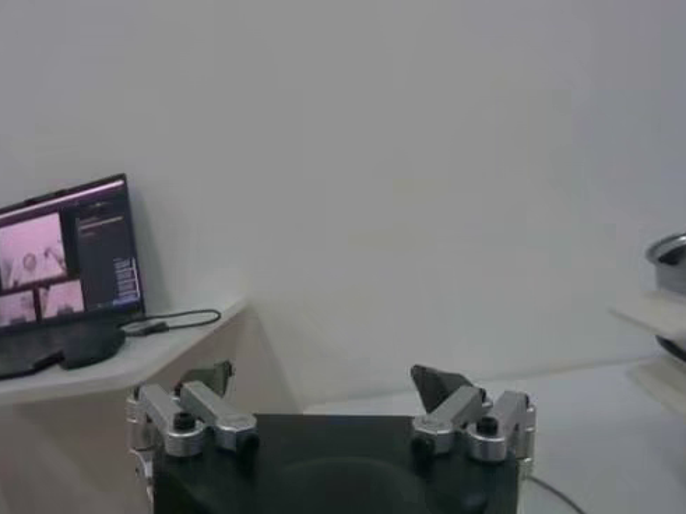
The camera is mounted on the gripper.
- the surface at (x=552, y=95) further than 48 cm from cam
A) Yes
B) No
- A
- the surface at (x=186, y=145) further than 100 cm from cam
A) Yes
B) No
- B
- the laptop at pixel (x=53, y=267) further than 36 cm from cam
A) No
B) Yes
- B
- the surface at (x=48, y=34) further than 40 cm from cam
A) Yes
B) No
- A
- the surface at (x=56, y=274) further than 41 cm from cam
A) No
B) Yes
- B
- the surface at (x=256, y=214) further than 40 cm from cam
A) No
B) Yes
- B
